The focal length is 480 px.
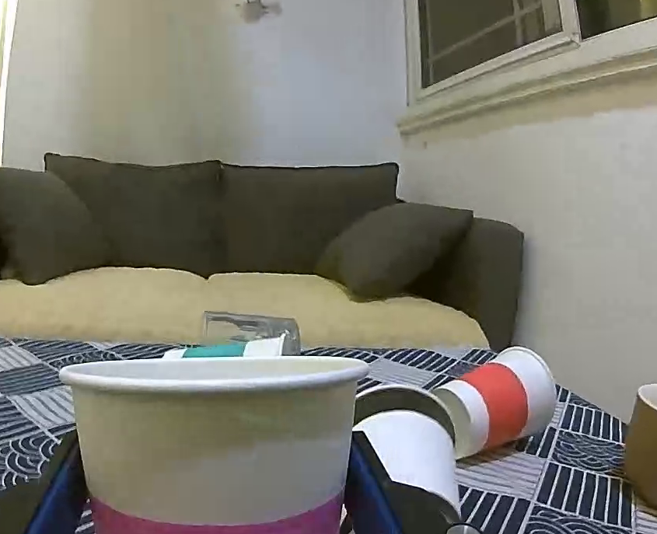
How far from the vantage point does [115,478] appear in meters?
0.075

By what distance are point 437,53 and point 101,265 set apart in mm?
1183

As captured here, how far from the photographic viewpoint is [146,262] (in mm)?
1248

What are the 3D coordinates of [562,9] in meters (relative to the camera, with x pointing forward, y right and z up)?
(0.816, 0.518, 0.537)

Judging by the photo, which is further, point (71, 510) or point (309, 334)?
point (309, 334)

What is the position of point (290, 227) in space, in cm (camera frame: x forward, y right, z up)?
(136.2, -10.6, 11.2)

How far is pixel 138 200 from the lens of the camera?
1259mm

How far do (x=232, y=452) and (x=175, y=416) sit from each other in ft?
0.037

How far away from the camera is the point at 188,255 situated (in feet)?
4.279

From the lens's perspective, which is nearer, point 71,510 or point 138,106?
point 71,510

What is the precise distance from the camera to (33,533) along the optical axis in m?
0.062

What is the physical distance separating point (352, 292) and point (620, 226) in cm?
58.6

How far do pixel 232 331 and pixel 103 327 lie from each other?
0.516 meters

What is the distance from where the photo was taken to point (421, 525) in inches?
3.22

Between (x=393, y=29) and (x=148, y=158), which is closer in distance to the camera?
(x=148, y=158)

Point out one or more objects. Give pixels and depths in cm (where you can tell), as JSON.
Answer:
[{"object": "sofa", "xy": [207, 260], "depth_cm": 133.3}, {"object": "pink band", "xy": [211, 532]}]

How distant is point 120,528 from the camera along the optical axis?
2.97 inches

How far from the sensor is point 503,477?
297mm
